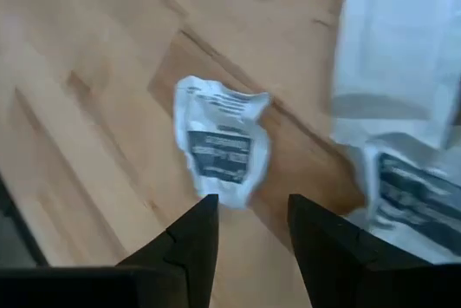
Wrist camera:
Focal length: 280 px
- In order to align with the white packet seen at column 222, row 140, should the arm translate left or right?
= left
